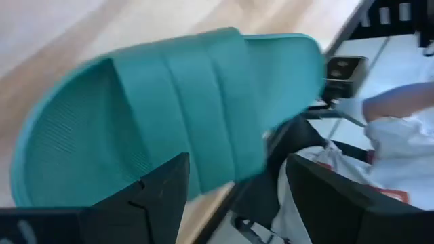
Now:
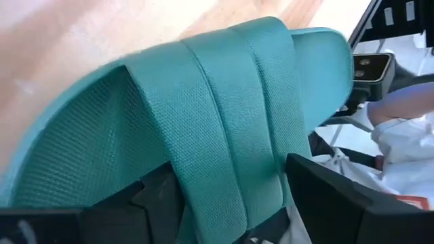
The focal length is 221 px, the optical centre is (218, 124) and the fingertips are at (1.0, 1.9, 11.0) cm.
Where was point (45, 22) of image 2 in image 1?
[86, 26]
